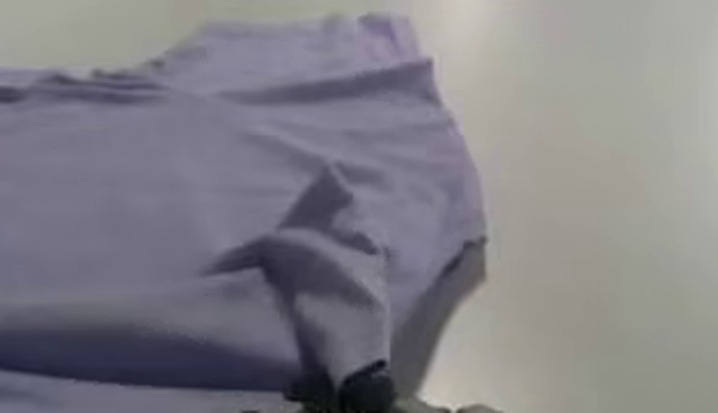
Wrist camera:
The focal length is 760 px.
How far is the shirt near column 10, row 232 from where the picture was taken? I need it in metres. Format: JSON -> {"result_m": 0.347}
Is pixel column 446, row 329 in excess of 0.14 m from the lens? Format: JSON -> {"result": true}
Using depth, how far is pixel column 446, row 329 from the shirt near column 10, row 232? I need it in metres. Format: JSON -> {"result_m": 0.203}
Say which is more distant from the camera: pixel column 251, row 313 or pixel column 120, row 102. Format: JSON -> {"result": "pixel column 120, row 102"}
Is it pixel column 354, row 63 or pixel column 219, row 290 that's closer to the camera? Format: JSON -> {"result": "pixel column 219, row 290"}
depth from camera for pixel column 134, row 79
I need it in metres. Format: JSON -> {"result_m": 0.469}
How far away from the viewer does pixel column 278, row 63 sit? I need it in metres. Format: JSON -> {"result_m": 0.487}
